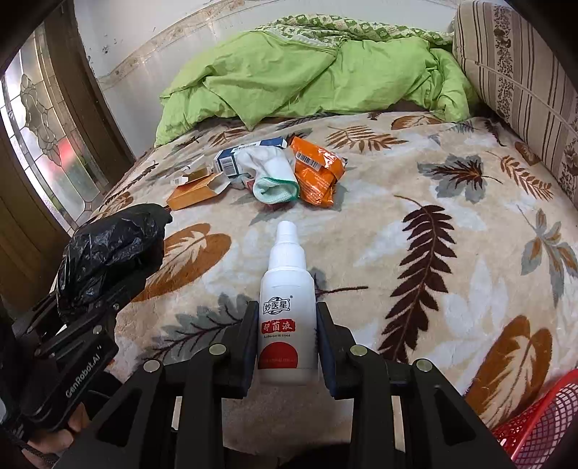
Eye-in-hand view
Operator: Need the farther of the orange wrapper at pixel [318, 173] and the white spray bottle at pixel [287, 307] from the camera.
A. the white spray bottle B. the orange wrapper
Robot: B
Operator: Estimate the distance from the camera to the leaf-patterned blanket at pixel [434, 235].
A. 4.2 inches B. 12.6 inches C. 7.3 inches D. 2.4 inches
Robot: C
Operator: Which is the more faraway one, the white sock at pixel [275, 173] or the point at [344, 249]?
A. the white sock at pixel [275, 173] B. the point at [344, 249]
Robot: A
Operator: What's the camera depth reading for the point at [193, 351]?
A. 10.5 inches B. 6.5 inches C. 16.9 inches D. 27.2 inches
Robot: B
